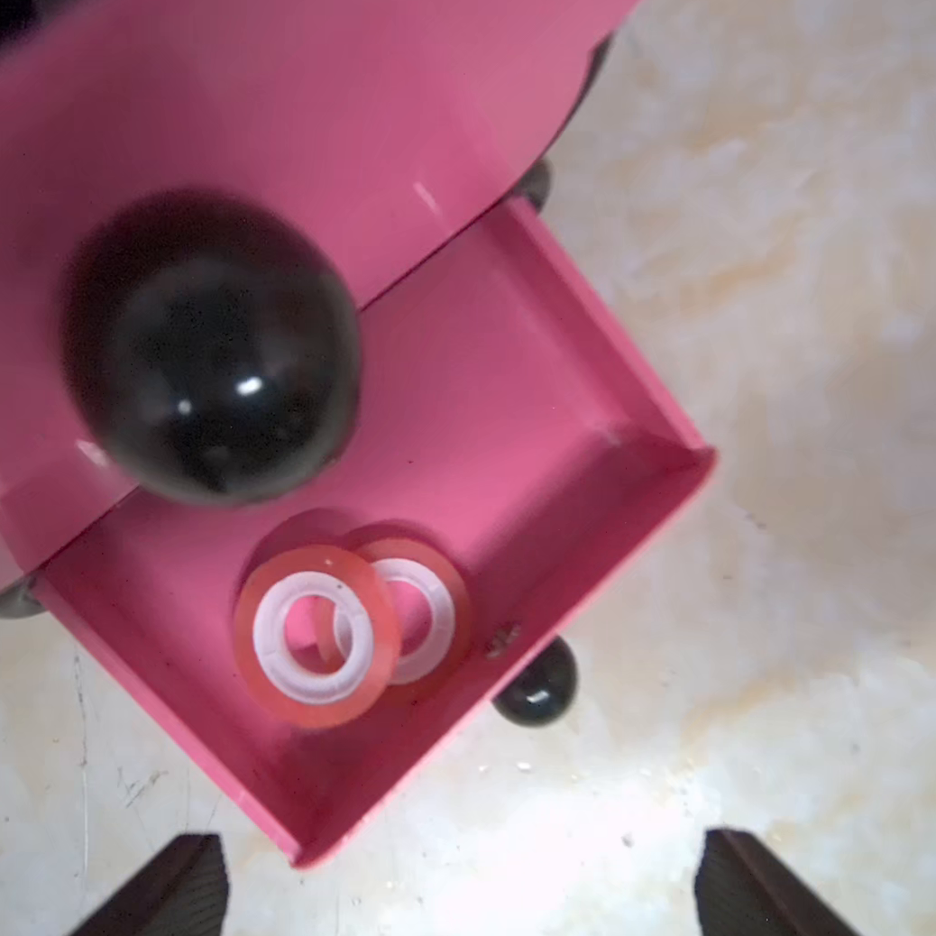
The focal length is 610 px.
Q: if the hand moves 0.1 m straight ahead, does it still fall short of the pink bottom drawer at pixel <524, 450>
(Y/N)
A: Y
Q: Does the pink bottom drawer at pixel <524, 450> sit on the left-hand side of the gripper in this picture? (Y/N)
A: N
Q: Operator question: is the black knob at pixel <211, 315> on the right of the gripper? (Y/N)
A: N
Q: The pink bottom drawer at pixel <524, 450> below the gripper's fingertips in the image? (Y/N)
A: N
